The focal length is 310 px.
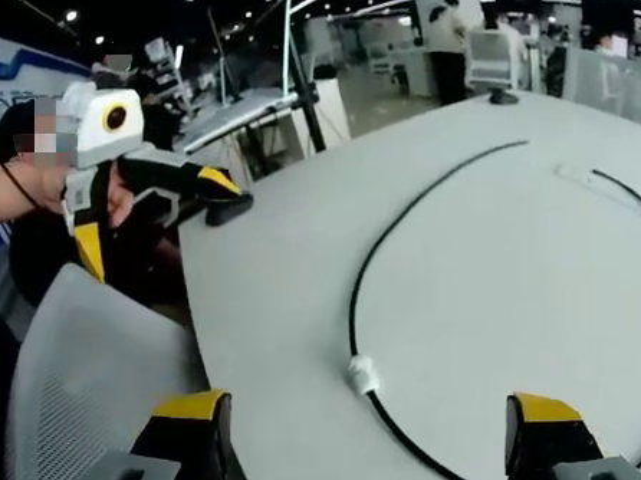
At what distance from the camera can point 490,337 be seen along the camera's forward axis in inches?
8.91

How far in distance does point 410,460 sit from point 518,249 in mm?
255

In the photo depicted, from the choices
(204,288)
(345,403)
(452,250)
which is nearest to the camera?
(345,403)

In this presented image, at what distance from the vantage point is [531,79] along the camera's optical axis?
1978 mm

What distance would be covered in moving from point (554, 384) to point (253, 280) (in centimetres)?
35.0

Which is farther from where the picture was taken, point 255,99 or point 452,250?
point 255,99

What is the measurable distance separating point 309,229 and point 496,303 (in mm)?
276

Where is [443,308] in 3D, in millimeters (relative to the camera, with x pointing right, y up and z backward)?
(117, -65, -269)

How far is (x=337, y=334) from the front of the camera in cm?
28.3

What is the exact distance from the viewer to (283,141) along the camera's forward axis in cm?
234.4

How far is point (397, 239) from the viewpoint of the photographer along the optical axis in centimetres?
37.2

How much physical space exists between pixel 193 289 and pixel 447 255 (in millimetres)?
342

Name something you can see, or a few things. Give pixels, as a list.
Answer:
- cable gland (358,375)

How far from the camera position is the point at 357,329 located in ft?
0.918

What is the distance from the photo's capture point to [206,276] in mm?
424

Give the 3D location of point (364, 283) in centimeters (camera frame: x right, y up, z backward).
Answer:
(4.7, -4.8, -32.6)

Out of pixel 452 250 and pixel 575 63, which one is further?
pixel 575 63

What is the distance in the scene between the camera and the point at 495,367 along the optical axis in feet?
0.666
